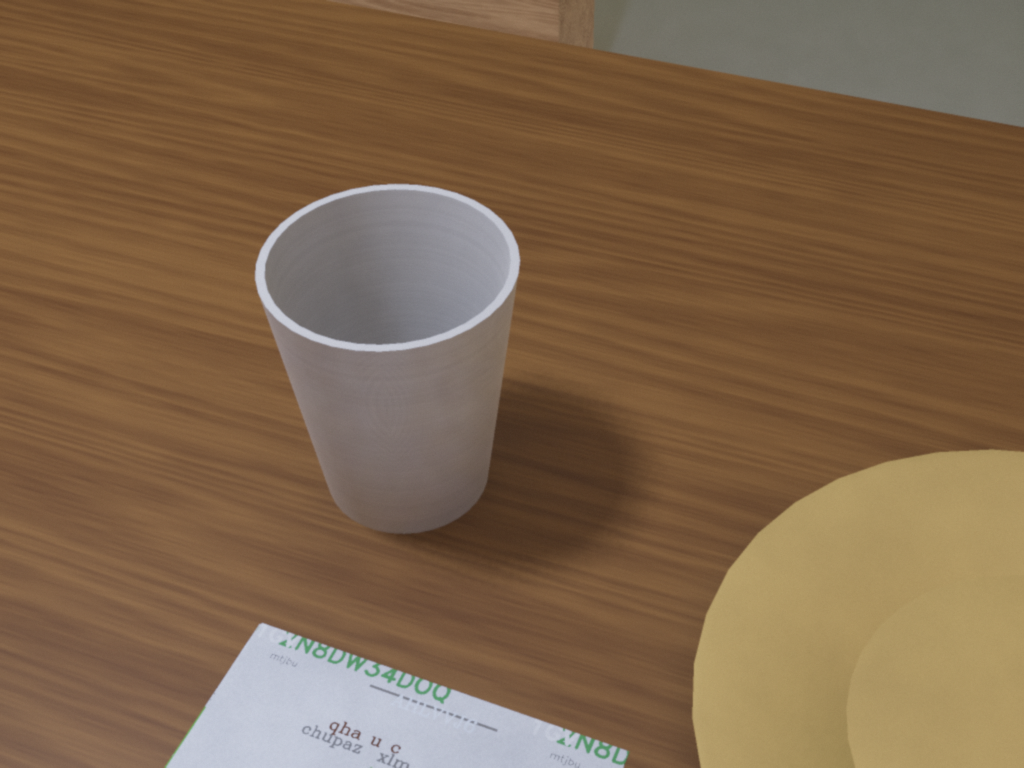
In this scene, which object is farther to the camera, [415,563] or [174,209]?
[174,209]

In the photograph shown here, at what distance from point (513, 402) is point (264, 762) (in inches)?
7.43

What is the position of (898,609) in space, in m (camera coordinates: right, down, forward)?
(0.133, 0.078, 0.485)

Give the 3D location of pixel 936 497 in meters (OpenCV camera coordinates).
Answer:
(0.154, 0.041, 0.510)

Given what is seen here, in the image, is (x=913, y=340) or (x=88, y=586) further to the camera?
(x=913, y=340)

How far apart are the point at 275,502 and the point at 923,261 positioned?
0.31 meters

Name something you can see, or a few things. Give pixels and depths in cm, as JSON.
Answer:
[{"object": "cup", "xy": [402, 398], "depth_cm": 45.6}]

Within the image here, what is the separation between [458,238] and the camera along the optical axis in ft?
1.65

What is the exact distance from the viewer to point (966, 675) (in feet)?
1.52

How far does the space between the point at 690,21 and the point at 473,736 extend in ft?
7.52

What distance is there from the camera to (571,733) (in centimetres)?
43.9

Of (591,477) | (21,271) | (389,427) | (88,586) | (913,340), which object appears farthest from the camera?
(21,271)

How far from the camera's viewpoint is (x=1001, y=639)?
0.47m

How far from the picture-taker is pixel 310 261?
498 millimetres

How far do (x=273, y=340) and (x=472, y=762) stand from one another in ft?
0.75

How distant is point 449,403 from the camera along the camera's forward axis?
466 mm

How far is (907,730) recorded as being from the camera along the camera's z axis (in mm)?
450

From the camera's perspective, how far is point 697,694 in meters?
0.45
